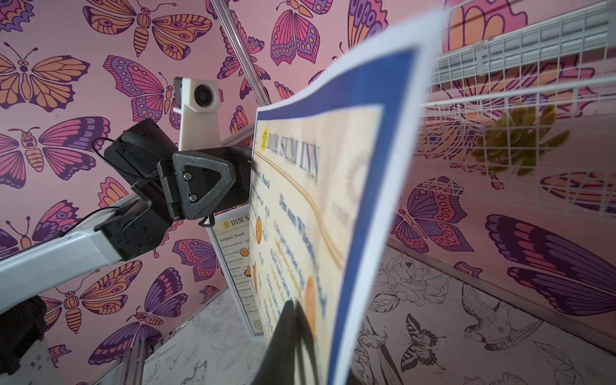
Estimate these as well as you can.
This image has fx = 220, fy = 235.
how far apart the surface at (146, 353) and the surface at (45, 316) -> Around 27.7cm, point to point.
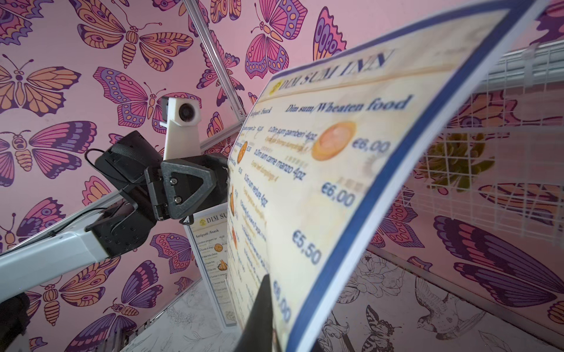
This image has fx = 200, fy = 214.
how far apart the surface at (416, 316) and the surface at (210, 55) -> Around 90.7cm, point to point.
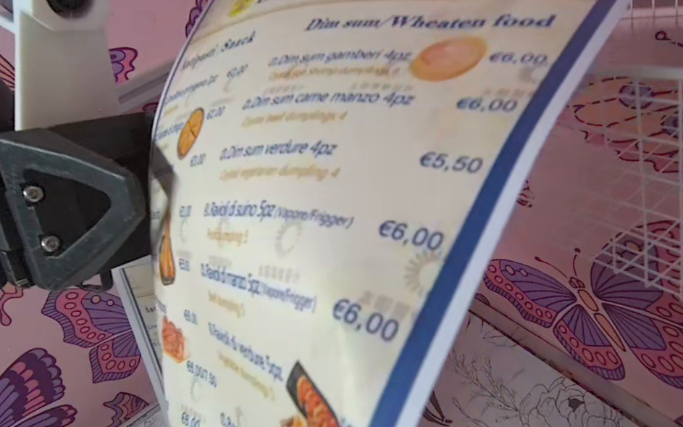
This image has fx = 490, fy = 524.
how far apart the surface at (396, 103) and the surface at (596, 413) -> Around 50.7cm, point to point.
